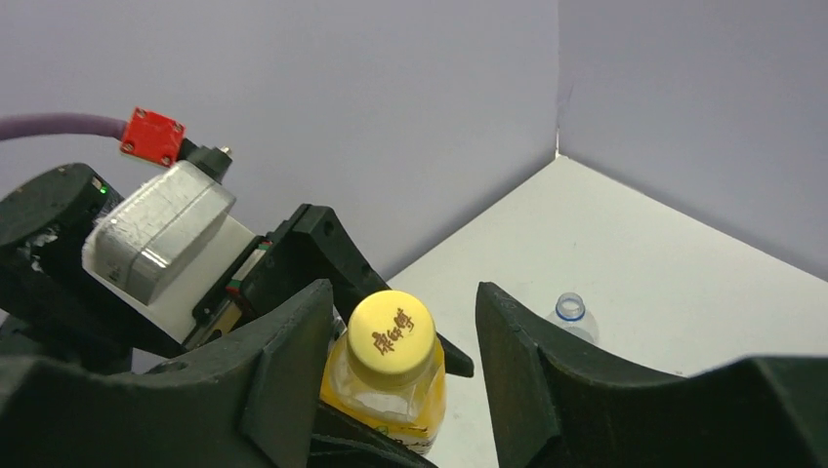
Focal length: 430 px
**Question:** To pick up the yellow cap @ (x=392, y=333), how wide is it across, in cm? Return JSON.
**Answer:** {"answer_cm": 2.8}

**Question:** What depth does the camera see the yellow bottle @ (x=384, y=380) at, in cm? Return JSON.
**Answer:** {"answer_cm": 13.6}

